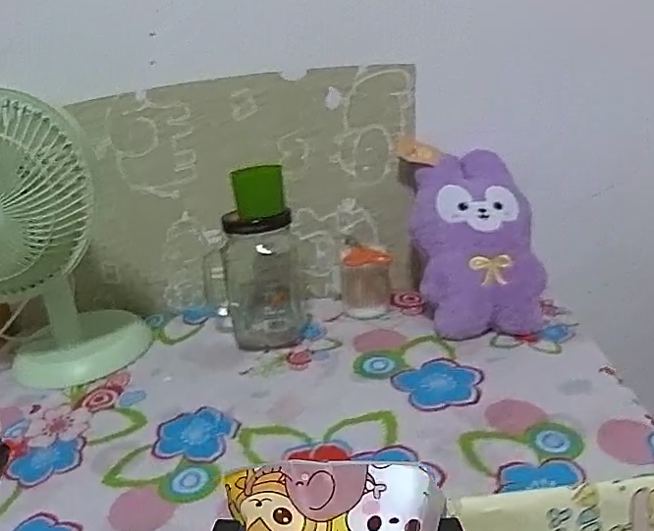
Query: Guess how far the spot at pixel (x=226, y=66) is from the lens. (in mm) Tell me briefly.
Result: Looks like 679 mm.
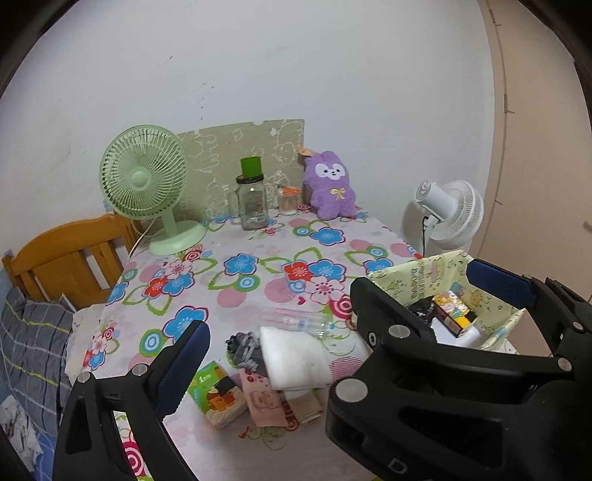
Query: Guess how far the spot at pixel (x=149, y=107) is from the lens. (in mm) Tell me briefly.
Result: Looks like 438 mm.
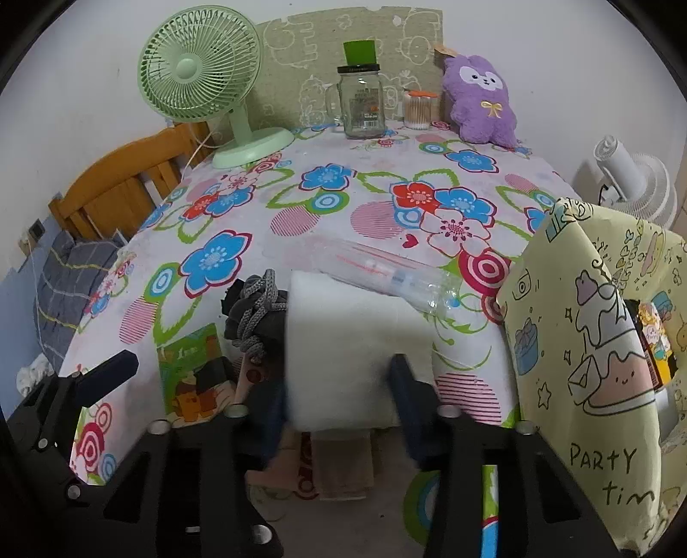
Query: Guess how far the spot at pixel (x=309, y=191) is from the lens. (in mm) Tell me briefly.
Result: Looks like 303 mm.
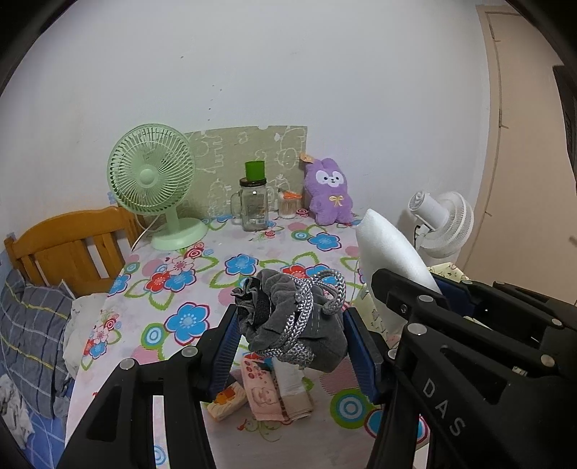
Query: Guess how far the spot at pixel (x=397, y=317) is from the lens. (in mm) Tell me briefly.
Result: Looks like 112 mm.
